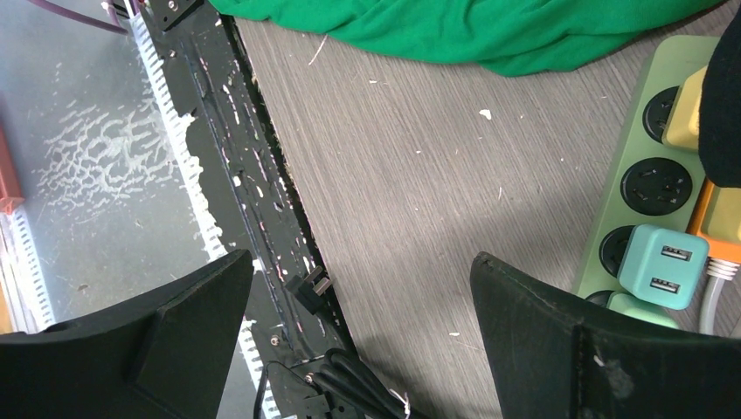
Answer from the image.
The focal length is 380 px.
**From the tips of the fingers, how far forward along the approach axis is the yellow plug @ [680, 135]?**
Roughly 83 mm.

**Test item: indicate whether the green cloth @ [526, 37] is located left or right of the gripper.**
Right.

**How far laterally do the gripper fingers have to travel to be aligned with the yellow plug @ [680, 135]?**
Right by 177 mm.

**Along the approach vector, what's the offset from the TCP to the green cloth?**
Roughly 182 mm.

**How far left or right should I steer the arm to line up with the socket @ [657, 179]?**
Right by 186 mm.

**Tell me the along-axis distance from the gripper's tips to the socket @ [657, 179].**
Roughly 84 mm.

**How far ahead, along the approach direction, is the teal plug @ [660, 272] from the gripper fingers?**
Roughly 20 mm.

